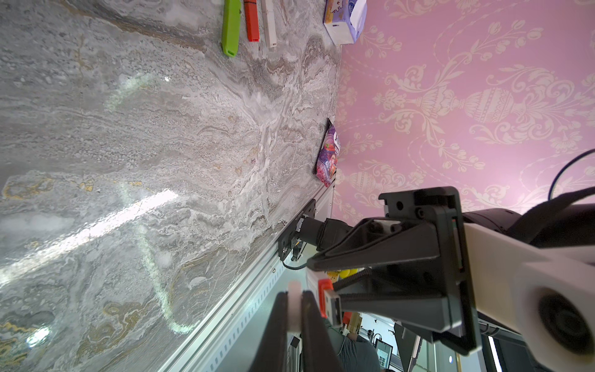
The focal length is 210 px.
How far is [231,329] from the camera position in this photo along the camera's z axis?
0.387m

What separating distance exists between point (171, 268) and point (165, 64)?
0.208 metres

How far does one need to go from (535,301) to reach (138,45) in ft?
0.936

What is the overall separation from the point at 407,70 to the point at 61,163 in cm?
71.5

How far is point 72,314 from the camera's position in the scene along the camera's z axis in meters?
0.171

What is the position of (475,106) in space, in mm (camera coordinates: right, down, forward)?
(479, -189, 552)

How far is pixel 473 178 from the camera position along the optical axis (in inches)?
24.13

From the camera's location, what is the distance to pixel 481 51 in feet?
1.666

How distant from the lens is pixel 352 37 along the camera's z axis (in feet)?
1.574

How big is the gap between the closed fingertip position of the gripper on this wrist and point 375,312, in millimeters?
60

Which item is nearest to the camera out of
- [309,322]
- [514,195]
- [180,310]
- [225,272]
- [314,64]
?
[309,322]

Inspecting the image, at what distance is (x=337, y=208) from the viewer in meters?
0.879

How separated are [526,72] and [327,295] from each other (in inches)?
27.98

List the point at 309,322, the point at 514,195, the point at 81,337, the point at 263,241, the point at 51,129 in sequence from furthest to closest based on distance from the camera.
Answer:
the point at 514,195 → the point at 263,241 → the point at 81,337 → the point at 51,129 → the point at 309,322

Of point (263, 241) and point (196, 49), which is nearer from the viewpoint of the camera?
point (196, 49)

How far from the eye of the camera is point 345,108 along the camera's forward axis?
2.315 feet

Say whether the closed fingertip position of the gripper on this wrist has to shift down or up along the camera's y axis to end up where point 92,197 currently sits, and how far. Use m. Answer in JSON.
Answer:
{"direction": "up", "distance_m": 0.040}

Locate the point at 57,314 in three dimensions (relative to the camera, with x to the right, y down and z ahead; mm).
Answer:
(-186, 96, 163)

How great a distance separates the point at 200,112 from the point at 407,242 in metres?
0.234

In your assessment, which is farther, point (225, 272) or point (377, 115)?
point (377, 115)

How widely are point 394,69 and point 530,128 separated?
359mm

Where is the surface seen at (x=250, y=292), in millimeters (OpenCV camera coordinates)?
(-90, 209, 425)

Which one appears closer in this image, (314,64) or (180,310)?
(180,310)

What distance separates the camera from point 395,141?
67.4 centimetres

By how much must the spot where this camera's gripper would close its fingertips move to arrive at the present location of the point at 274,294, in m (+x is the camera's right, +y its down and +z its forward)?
(-0.053, 0.214, 0.431)

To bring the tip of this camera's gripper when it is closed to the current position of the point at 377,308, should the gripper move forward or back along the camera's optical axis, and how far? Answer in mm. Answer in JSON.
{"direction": "forward", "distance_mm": 29}

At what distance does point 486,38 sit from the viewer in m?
0.496
